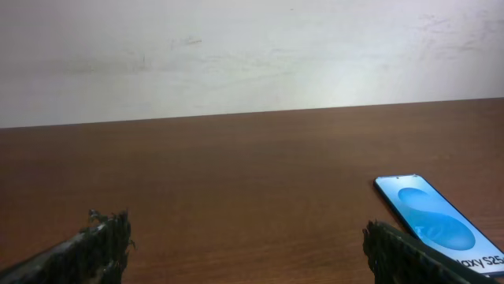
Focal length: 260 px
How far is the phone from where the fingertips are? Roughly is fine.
About 320 mm.
